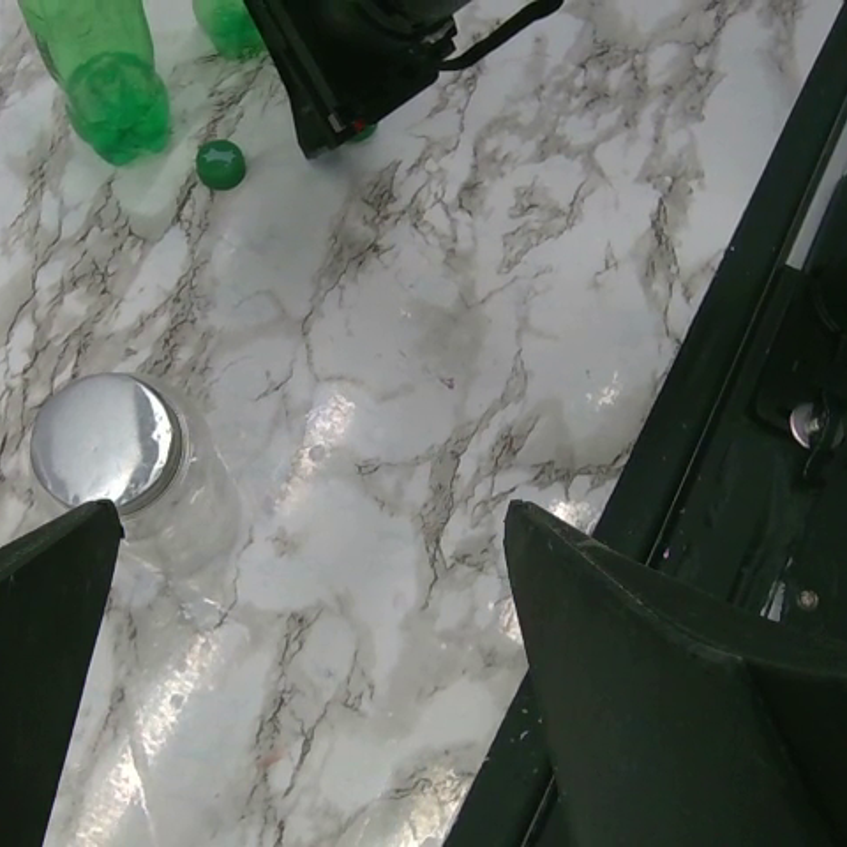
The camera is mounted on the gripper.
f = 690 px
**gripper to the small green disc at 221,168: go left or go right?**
The lateral correction needed for the small green disc at 221,168 is to the left.

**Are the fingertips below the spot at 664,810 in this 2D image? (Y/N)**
N.

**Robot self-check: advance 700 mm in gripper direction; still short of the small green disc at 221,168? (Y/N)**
N.

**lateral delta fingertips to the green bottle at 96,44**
For the fingers to line up with the green bottle at 96,44, the hand should shift 0.116 m left.

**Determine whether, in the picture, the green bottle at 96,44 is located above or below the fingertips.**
In the picture, the green bottle at 96,44 is above the fingertips.

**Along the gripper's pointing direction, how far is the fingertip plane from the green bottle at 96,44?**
The approach-axis offset between the TCP and the green bottle at 96,44 is 0.293 m.

